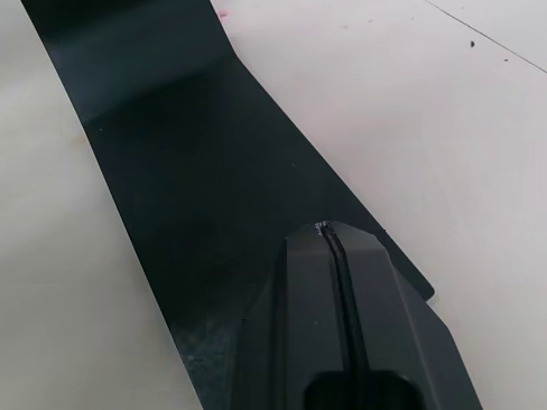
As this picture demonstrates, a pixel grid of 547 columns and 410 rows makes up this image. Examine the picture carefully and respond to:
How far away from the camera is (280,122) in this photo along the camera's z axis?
0.418ft

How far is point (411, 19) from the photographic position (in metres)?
0.15

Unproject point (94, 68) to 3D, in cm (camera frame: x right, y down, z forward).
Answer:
(-5.3, -4.0, 13.1)

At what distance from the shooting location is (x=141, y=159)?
0.12 metres

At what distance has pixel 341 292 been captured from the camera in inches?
2.68

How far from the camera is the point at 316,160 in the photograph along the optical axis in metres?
0.12

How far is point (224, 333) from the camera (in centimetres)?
9.4

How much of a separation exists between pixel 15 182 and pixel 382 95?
0.347ft

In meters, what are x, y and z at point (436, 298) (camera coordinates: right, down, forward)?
(0.036, 0.021, 0.098)

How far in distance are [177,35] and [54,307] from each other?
0.09 m

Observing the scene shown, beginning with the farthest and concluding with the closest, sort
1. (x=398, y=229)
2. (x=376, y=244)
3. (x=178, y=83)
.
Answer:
1. (x=178, y=83)
2. (x=398, y=229)
3. (x=376, y=244)

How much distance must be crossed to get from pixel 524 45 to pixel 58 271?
15.5cm

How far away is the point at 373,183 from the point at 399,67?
4.7 centimetres

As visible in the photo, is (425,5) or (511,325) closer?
(511,325)

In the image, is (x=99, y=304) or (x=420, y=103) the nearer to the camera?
(x=99, y=304)

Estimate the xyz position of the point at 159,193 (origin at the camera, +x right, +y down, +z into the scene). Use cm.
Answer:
(-2.9, -0.3, 11.4)

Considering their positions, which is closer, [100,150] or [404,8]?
[100,150]

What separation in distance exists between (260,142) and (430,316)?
7.0 cm

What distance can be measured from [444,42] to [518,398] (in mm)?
110

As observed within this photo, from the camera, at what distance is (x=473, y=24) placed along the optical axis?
151 mm

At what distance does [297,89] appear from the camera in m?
0.13

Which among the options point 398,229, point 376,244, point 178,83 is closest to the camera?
point 376,244

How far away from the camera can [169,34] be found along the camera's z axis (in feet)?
0.45
